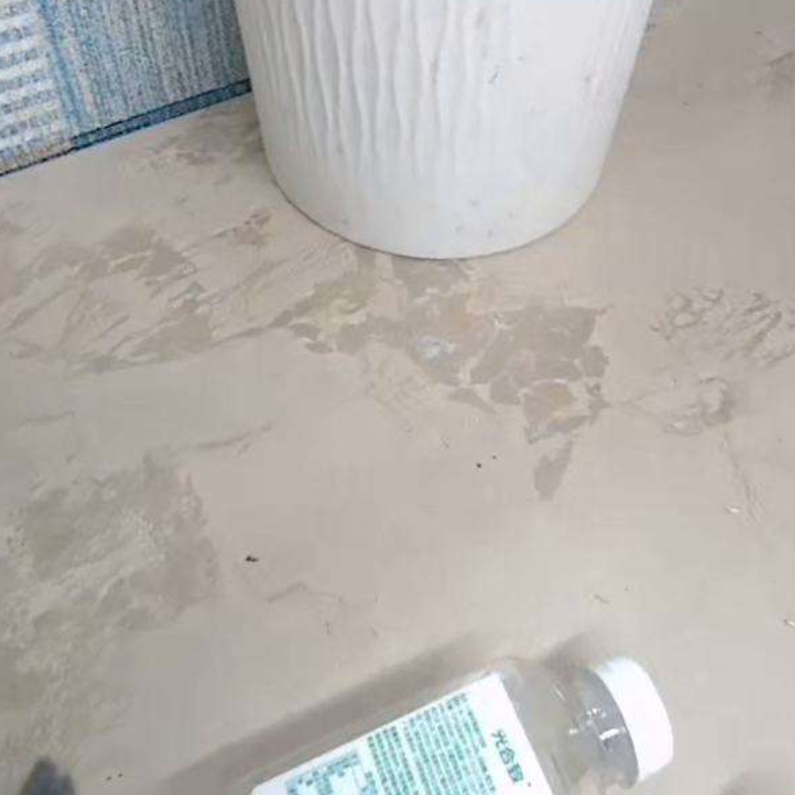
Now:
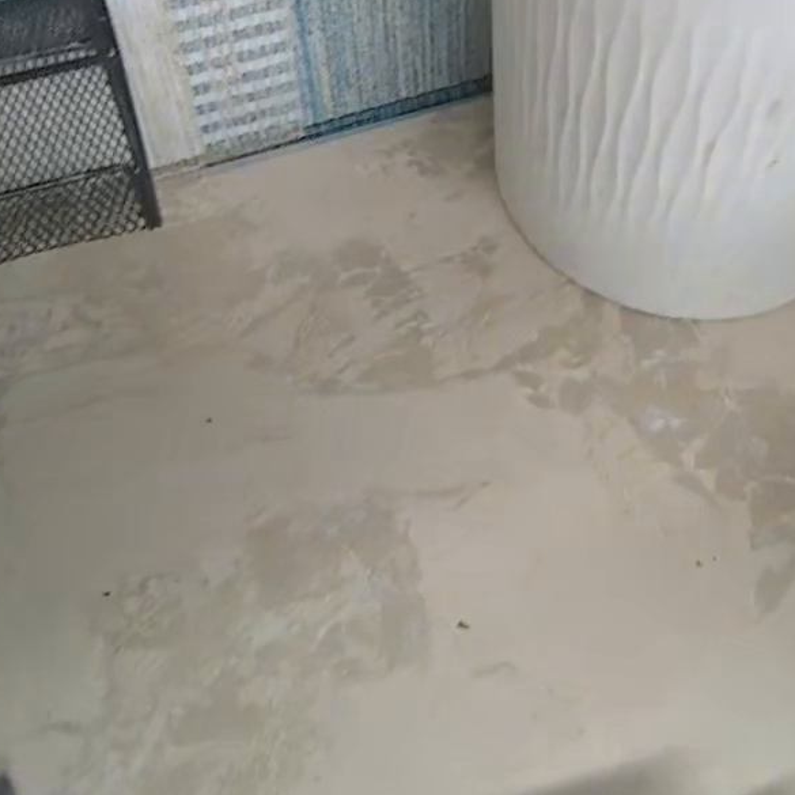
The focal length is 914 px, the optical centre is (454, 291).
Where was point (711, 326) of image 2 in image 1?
[479, 262]
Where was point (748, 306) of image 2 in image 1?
[508, 236]
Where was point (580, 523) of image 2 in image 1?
[365, 449]
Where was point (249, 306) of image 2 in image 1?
[13, 302]
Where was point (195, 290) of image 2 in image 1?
out of view
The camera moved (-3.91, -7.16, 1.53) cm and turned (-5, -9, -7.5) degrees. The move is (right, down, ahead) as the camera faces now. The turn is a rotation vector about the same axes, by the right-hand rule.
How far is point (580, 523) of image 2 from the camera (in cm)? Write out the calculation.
Match in image 1: (365, 449)
Lens distortion: small, but non-square pixels can throw off triangulation
Estimated depth ≈ 42.8 cm
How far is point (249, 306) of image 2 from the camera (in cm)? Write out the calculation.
Match in image 1: (13, 302)
Lens distortion: small
With the camera's turn undone = (13, 302) rotated by (5, 9, 7.5) degrees = (184, 178)
Shift in y = 178 − 306 = -128 px
Pixels from centre = 178 − 291 = -113 px
Depth = (focal length × move down − pixels from centre × move ahead) ÷ shift = (914 × (-7.16) − (-113) × 1.53) ÷ (-128) = (-6544.24 − (-172.89)) ÷ (-128) = -6371.35 ÷ (-128) = 49.8 cm
